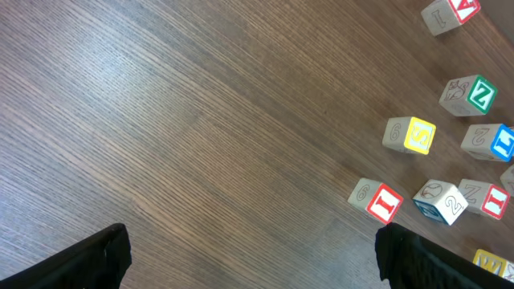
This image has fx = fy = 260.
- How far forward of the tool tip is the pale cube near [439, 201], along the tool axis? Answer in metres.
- about 0.133 metres
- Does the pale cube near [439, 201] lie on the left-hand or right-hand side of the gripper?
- right
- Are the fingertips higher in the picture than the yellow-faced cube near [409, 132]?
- no
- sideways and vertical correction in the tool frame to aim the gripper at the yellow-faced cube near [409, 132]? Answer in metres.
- right by 0.141 metres / down by 0.023 metres
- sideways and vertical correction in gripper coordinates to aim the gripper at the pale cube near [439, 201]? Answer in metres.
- right by 0.178 metres / down by 0.088 metres
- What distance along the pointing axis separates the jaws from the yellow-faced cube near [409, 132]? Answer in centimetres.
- about 15.0 centimetres
